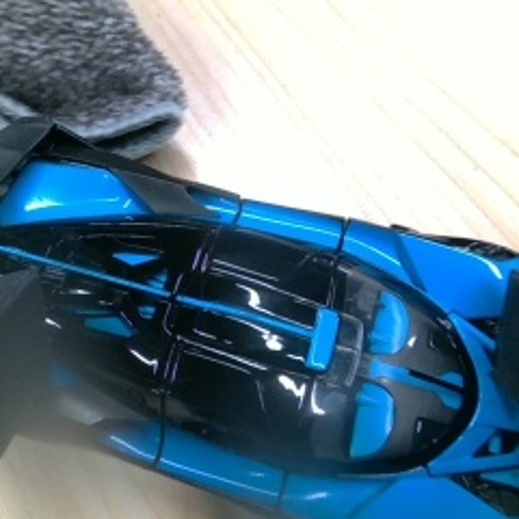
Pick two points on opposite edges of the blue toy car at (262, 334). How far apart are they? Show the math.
Physical span ≈ 6.1 cm
Edges: (220, 492), (297, 210)
Span in the image = √((297 − 220)² + (492 − 210)²) = 292 px
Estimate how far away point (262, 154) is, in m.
0.145
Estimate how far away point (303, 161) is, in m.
0.144
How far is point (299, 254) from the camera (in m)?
0.088
